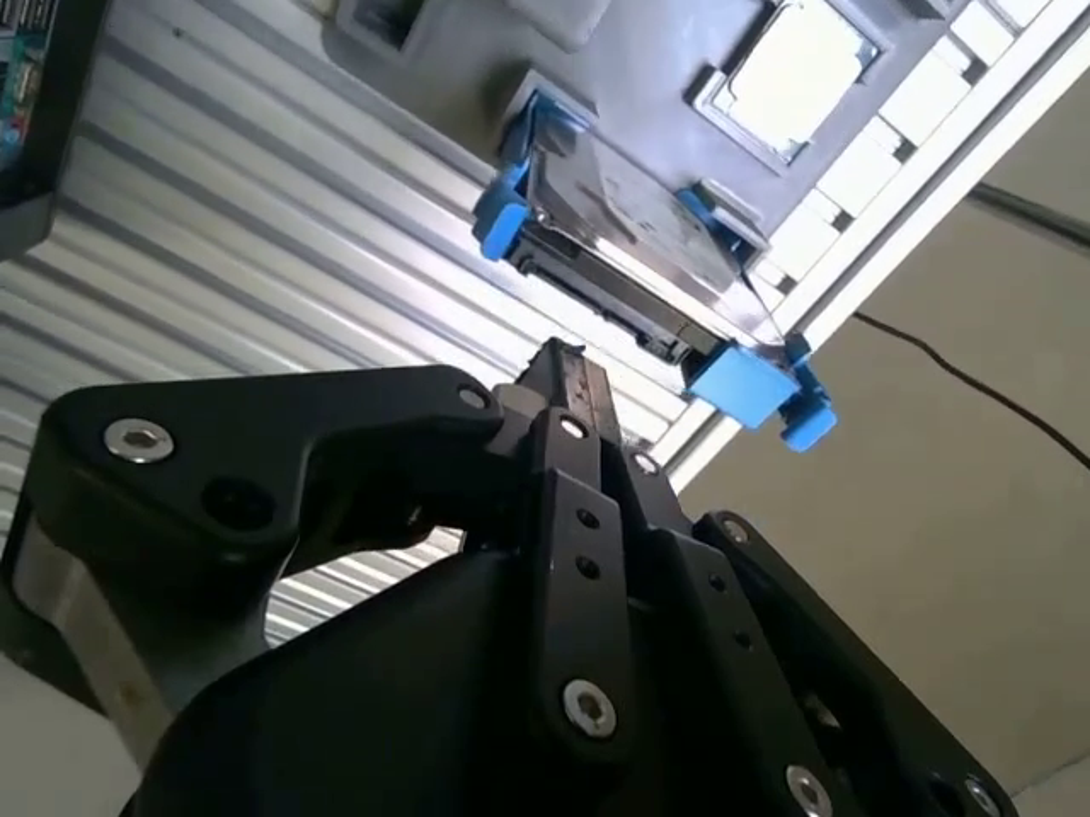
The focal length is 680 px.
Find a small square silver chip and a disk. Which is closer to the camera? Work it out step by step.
Small square silver chip: at (792, 70), depth: about 27.6 cm
Disk: at (631, 239), depth: about 19.6 cm
Depths: 19.6 < 27.6
Closer: disk
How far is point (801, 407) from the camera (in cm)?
20.0
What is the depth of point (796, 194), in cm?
31.2
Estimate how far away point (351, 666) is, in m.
0.066
